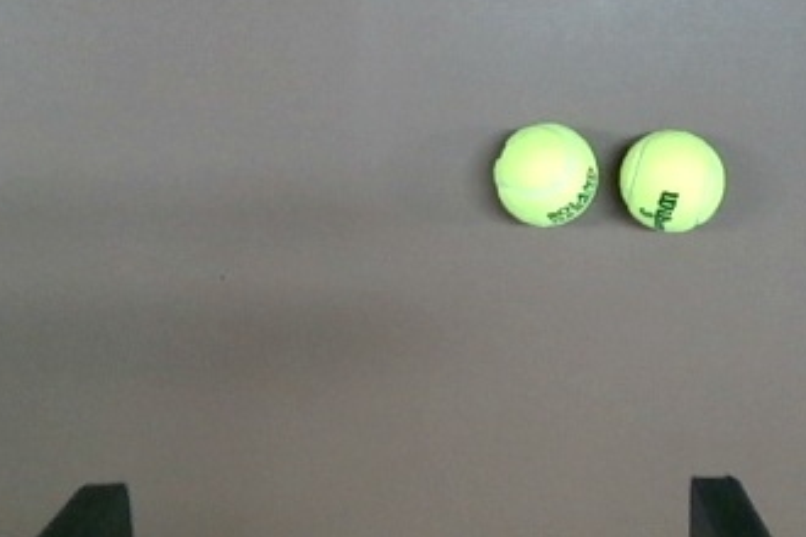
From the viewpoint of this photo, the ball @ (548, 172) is 23.3 in away.
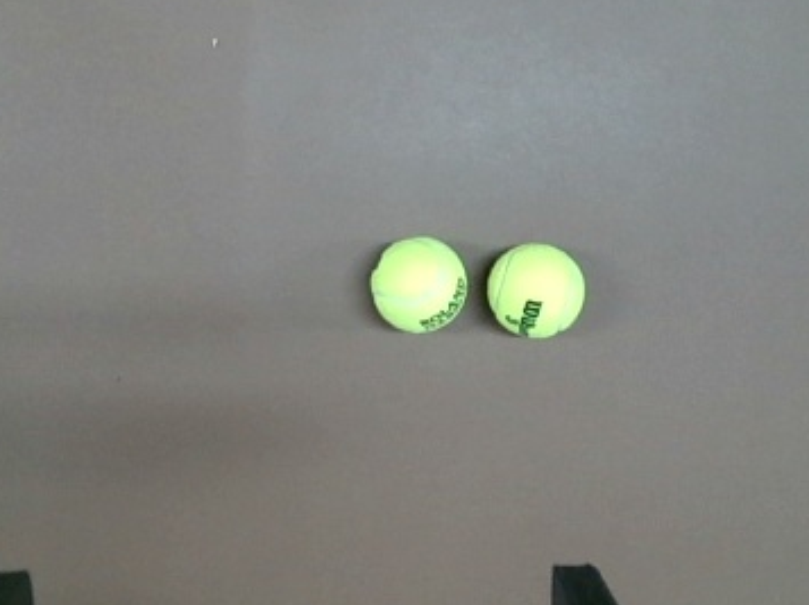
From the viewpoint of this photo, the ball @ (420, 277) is 23.3 in away.
